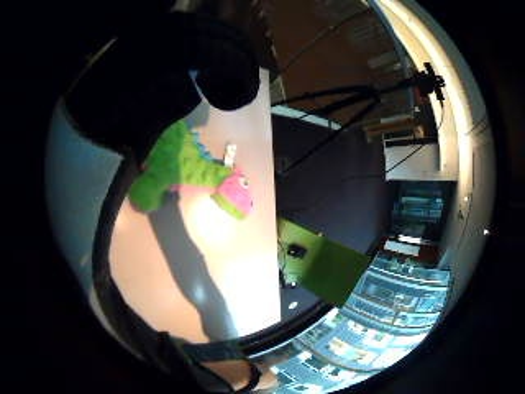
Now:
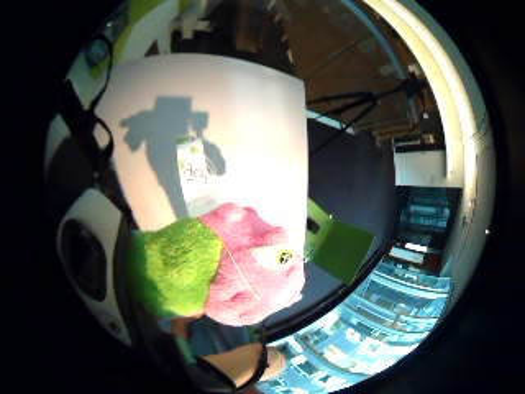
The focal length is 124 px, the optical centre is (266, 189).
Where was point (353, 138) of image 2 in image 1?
[342, 137]
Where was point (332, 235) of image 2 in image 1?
[321, 257]
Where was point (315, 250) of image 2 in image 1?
[302, 275]
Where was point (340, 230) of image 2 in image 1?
[330, 251]
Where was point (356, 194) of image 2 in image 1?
[347, 196]
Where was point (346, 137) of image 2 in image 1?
[335, 135]
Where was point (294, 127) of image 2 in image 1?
[248, 150]
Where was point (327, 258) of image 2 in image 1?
[314, 283]
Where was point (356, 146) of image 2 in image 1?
[346, 145]
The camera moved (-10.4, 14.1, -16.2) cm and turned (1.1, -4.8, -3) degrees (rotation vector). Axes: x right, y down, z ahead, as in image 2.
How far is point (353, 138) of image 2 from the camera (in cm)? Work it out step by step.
In image 1: (342, 137)
Lens distortion: too large to triangulate
Depth by eye ≈ 179.1 cm
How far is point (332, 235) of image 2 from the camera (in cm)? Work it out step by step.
In image 1: (321, 257)
Lens distortion: too large to triangulate
Depth by eye ≈ 87.2 cm
